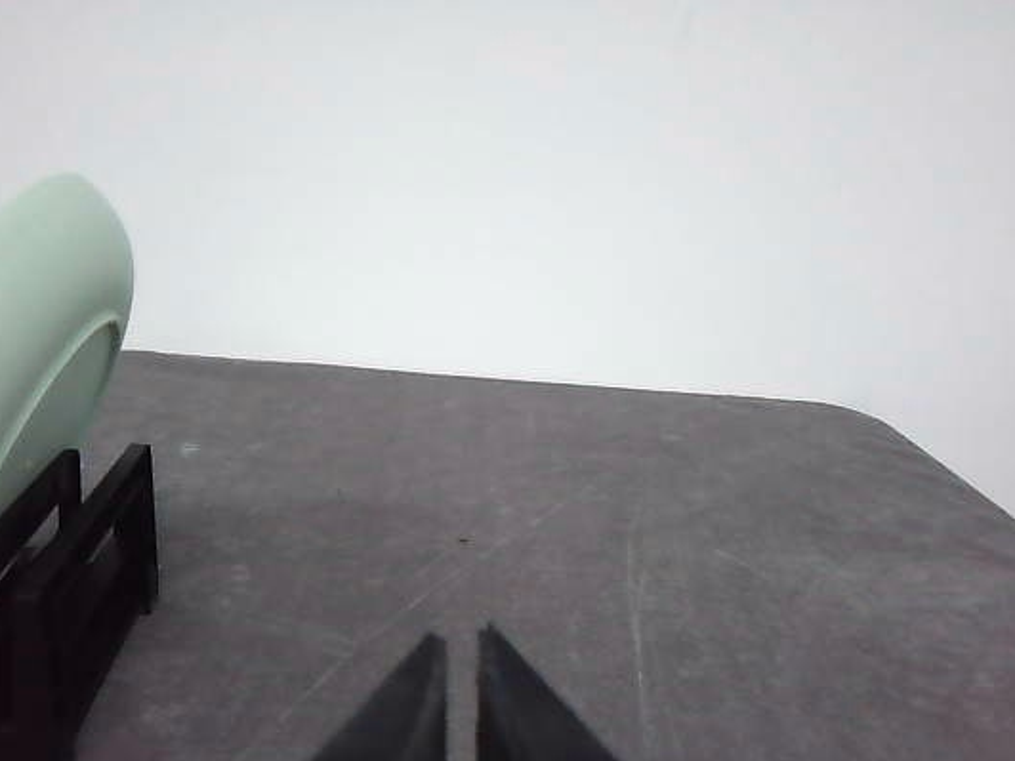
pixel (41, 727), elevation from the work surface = 2.6 cm
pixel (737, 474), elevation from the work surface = 0.0 cm
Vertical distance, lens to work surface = 23.2 cm
